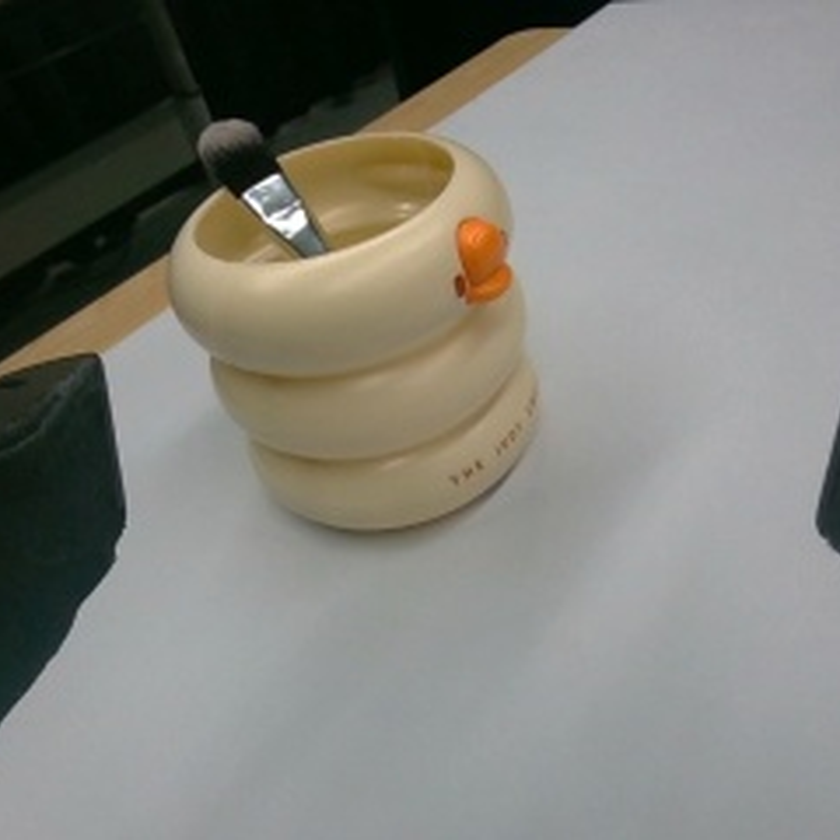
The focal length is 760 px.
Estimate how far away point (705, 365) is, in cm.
27.6
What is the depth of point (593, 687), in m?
0.19
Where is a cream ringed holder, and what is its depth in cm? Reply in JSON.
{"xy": [365, 351], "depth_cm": 19.7}
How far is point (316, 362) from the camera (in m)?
0.20
